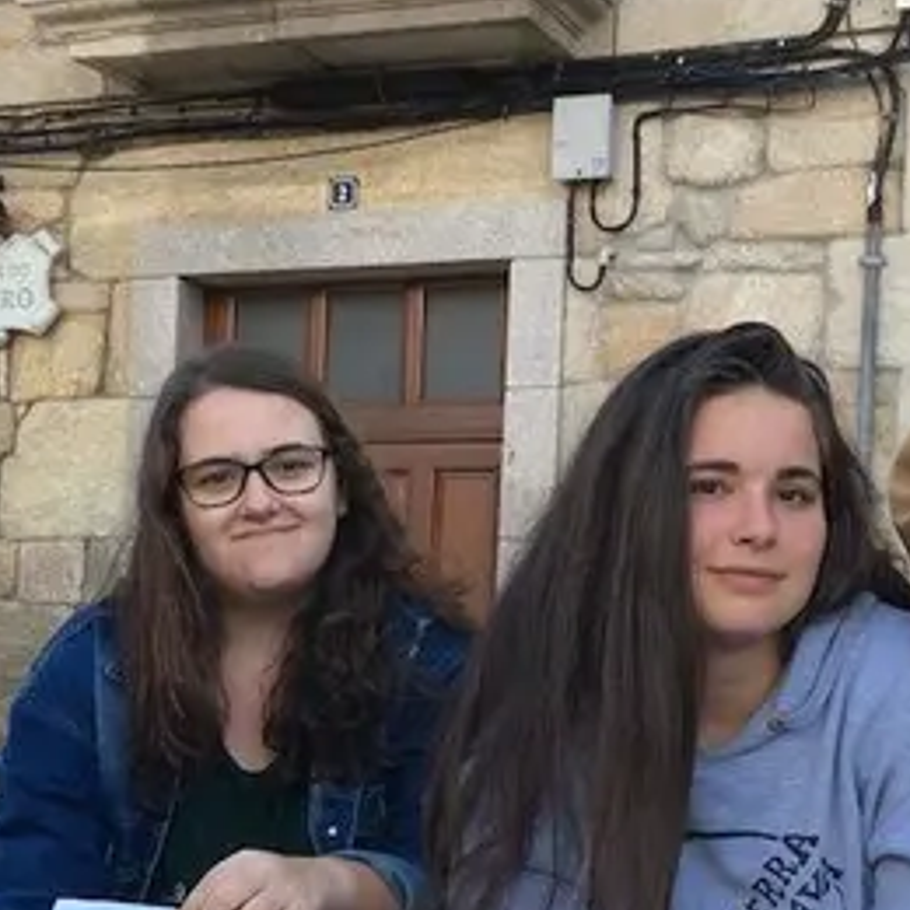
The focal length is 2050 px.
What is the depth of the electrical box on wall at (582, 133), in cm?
756.6
